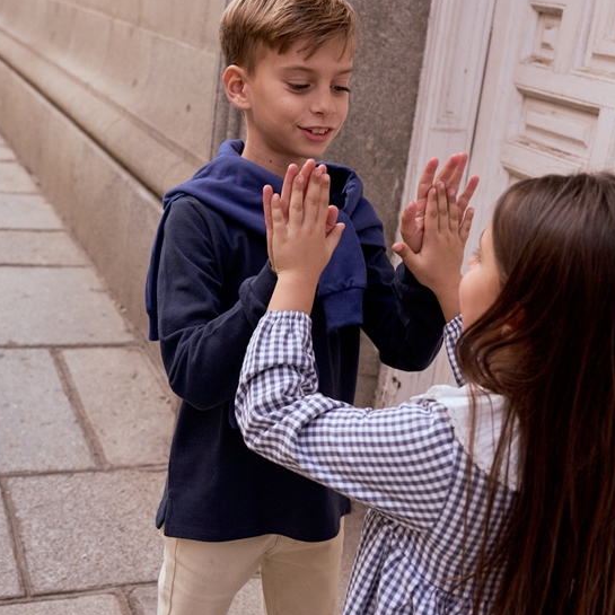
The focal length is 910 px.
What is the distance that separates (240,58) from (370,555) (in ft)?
3.29

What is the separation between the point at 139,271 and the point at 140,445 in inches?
50.9

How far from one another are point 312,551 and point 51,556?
1.30 metres

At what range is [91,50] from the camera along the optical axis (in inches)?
248

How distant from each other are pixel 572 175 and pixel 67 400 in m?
3.08

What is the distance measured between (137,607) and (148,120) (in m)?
2.88

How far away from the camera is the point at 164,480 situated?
3.40 meters

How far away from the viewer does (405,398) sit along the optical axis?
3232 millimetres

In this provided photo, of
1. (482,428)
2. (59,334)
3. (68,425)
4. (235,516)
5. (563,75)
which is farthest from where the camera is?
(59,334)

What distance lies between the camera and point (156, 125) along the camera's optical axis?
469cm

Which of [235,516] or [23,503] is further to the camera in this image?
[23,503]

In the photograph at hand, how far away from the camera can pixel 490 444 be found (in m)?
1.26

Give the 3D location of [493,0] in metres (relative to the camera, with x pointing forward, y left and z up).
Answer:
(2.91, -0.60, 0.99)

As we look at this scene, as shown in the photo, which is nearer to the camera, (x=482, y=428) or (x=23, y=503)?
(x=482, y=428)

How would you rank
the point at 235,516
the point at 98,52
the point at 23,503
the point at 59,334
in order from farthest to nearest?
the point at 98,52 → the point at 59,334 → the point at 23,503 → the point at 235,516

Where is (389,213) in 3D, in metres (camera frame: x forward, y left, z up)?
(3.13, -0.28, 0.32)

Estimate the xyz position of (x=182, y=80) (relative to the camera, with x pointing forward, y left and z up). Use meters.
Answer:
(4.23, 0.58, 1.06)

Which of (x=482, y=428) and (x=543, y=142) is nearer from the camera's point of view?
(x=482, y=428)

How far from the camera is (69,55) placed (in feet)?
23.2

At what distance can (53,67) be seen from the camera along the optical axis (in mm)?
7463

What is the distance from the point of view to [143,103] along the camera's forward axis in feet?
16.2

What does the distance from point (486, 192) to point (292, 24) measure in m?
1.42

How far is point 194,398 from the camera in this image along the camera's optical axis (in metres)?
1.60
